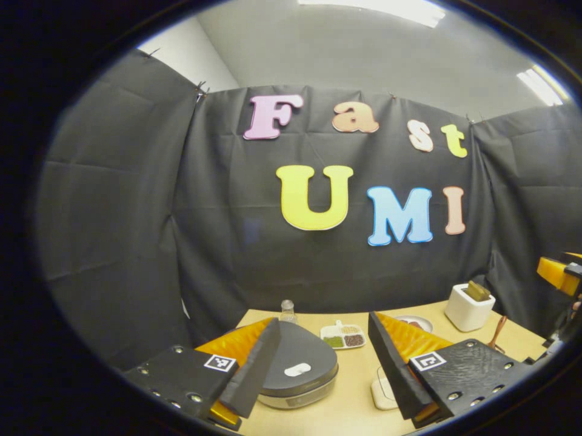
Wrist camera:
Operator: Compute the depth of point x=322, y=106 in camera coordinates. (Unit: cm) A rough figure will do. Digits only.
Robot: 90
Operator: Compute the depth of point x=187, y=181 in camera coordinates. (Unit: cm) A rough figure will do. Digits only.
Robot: 90
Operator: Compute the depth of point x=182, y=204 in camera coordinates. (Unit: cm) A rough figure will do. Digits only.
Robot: 89
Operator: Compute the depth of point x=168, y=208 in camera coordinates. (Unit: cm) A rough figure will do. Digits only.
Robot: 82
